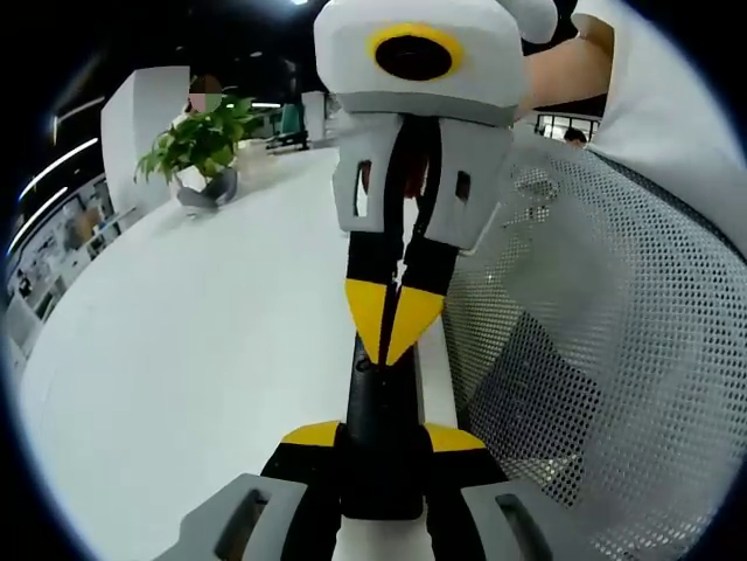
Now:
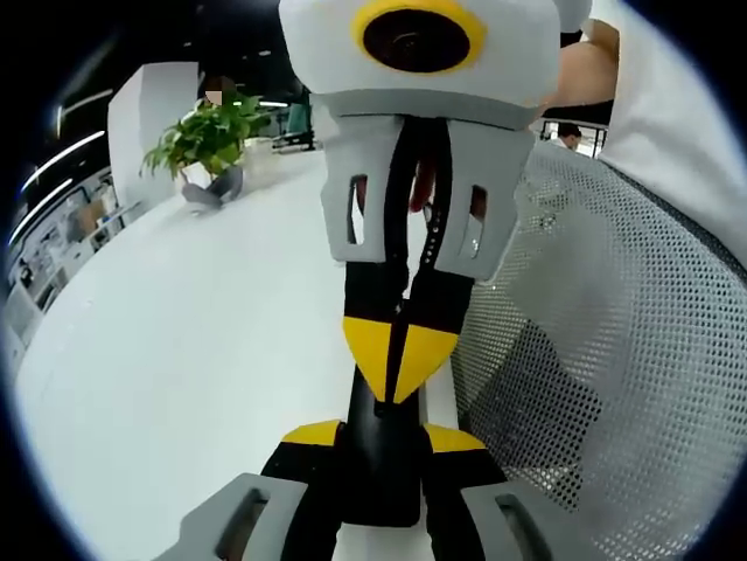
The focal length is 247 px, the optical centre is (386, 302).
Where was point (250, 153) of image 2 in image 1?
[244, 155]
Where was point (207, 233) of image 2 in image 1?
[203, 236]
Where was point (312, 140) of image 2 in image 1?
[305, 140]
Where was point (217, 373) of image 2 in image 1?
[217, 375]
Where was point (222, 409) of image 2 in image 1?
[222, 411]
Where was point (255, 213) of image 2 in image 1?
[250, 214]
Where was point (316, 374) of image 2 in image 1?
[315, 373]
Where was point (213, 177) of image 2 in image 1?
[207, 180]
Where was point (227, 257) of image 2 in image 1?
[223, 259]
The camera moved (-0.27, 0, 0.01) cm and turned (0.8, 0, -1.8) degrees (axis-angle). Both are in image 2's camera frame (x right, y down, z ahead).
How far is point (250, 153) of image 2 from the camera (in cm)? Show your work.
Match in image 1: (244, 155)
Lens distortion: too large to triangulate
Depth by eye ~ 47.1 cm
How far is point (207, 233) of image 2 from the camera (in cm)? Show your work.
Match in image 1: (203, 236)
Lens distortion: too large to triangulate
Depth by eye ~ 34.5 cm
